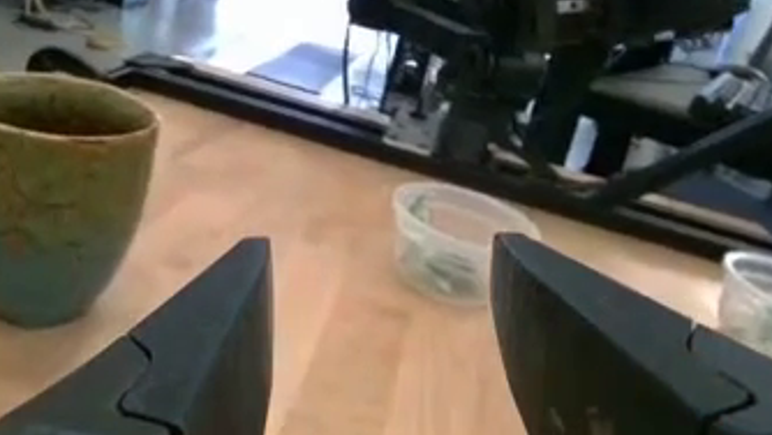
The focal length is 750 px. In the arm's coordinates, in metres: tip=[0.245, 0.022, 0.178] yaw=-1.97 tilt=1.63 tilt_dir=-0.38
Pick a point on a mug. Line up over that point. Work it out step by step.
Mug: at (84, 158)
Going straight down, the gripper lands: below the image
Gap right in the image: about -0.099 m
Gap up in the image: about 0.235 m
Image right, in the arm's axes = (cos(yaw), sin(yaw)) = (cos(-1.97), sin(-1.97)) = (-0.389, -0.921)
Image up, in the arm's axes = (-sin(yaw), cos(yaw)) = (0.921, -0.389)
Move = gap right * image right + gap up * image up = -0.099 * (-0.389, -0.921) + 0.235 * (0.921, -0.389) = (0.255, 0.000) m
New position = tip + move = (0.245, 0.022) + (0.255, 0.000) = (0.500, 0.022) m
Distance to move = sqrt(0.255^2 + 0.000^2) = 0.255 m
Already lined up (within 0.02 m)? 0.255 >= 0.02, so no
